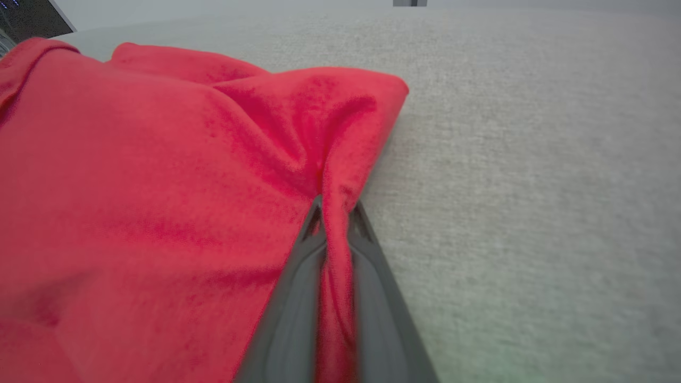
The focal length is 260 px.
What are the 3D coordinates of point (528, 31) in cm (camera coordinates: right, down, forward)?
(13.2, -11.0, 17.7)

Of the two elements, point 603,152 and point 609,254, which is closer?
point 609,254

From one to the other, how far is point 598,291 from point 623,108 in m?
0.102

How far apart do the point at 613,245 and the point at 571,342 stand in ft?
0.124

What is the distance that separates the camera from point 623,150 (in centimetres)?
10.3

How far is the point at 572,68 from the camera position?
14.2 cm

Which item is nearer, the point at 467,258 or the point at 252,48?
the point at 467,258

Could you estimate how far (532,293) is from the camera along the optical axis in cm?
7.6

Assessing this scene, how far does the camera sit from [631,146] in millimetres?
104

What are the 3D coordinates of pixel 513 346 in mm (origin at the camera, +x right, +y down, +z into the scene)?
(48, 43, 70)

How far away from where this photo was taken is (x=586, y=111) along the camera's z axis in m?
0.119

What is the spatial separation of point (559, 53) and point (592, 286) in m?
0.150

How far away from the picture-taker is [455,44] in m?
0.171

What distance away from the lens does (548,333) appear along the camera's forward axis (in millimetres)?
70

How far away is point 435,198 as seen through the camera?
9.9 cm

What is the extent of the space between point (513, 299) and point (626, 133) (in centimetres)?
10.0

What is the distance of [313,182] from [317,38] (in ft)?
0.497

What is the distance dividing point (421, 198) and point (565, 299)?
0.052 metres

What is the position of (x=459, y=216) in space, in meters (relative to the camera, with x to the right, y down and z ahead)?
(0.043, 0.010, 0.093)

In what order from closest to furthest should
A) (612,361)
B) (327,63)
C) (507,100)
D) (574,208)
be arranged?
(612,361) → (574,208) → (507,100) → (327,63)

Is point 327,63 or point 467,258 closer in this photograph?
point 467,258

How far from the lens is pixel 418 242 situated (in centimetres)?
8.9

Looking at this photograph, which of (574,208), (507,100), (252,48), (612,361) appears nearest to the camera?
(612,361)
